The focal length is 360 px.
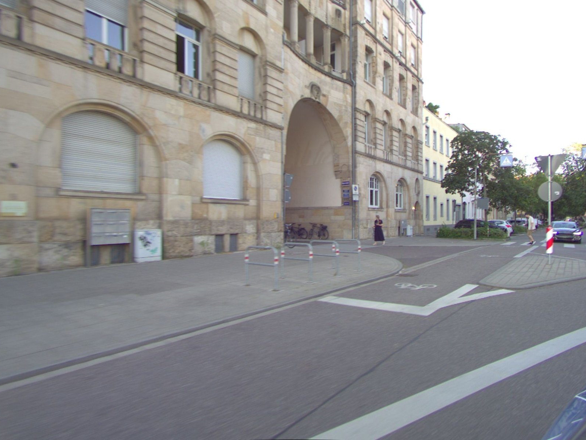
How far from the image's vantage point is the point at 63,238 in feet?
32.3

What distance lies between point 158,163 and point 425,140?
2799cm

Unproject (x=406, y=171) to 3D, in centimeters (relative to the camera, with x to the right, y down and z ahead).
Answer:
(930, -383, 2961)

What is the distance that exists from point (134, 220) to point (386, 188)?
774 inches

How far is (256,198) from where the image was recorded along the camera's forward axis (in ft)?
52.3

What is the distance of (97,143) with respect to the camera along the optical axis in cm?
1087

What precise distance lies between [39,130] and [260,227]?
343 inches

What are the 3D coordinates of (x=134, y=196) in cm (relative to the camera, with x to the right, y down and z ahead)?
(-496, -71, 1143)

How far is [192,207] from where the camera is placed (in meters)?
13.3

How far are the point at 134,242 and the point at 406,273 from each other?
8.19 meters

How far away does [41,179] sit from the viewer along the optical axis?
9.51 meters

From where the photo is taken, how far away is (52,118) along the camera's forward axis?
9.61 meters

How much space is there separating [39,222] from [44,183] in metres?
1.00

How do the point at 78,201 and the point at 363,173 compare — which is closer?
the point at 78,201

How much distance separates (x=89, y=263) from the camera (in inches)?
402

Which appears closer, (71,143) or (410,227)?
(71,143)

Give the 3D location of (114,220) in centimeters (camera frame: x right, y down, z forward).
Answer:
(-524, 3, 1073)

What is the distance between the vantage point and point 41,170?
952cm

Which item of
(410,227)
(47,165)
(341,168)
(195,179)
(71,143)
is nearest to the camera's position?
(47,165)

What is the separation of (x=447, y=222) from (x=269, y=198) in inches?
1046

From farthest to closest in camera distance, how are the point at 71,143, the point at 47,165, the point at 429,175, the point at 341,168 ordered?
the point at 429,175 → the point at 341,168 → the point at 71,143 → the point at 47,165

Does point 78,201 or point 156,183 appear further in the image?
point 156,183

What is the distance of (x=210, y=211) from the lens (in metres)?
13.9
